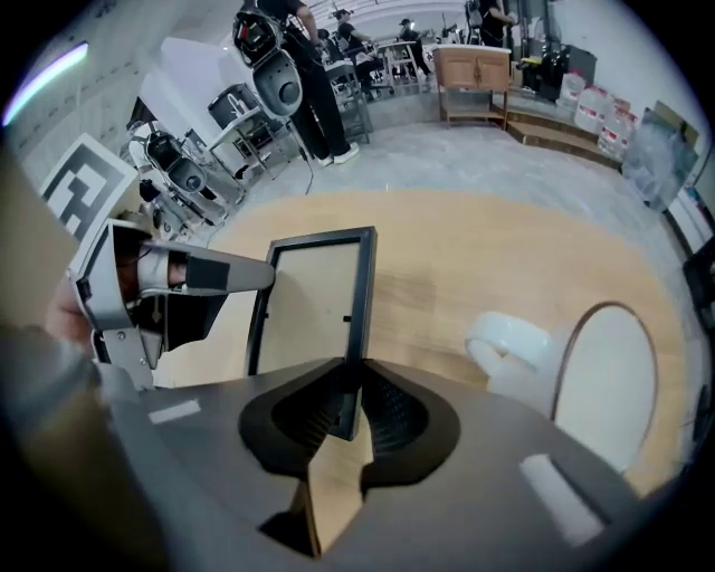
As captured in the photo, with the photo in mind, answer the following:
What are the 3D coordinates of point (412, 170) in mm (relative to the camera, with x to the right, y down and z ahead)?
(379, -743, 989)

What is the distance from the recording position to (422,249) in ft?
0.566

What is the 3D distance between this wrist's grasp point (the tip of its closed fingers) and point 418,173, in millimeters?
1205

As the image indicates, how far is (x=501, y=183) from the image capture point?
72.2cm

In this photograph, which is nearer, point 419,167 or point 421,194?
point 421,194

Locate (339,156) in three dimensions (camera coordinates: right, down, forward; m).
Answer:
(-0.157, -1.111, 1.315)

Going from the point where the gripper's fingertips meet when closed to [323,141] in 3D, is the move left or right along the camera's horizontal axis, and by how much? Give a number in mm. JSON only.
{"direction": "left", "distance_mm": 287}

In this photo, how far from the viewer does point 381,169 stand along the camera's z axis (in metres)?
1.101

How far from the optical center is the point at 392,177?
1013 millimetres

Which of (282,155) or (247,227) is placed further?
(282,155)

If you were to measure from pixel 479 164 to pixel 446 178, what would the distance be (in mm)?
308

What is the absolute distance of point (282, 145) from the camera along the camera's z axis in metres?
1.879

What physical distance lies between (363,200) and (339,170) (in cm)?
134.9

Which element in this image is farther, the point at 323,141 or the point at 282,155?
the point at 282,155

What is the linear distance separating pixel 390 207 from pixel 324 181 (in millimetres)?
1318

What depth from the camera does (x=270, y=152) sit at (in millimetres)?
1947

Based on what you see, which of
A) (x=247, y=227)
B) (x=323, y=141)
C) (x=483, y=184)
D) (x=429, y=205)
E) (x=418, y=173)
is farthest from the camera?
(x=323, y=141)

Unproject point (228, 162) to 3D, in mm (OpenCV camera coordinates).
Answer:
(-1926, -1778, 1861)

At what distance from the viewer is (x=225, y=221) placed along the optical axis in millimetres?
1748

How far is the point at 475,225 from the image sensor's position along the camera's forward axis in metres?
0.163

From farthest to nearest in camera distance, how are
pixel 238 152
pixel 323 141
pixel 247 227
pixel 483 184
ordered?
pixel 238 152, pixel 323 141, pixel 483 184, pixel 247 227

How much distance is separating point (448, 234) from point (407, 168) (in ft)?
3.758

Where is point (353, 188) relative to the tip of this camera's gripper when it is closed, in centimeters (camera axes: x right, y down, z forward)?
(-1.3, -69.5, 98.0)

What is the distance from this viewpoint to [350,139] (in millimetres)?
1622

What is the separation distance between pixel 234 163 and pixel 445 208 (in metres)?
3.171

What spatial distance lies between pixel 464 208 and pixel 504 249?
7.0 cm
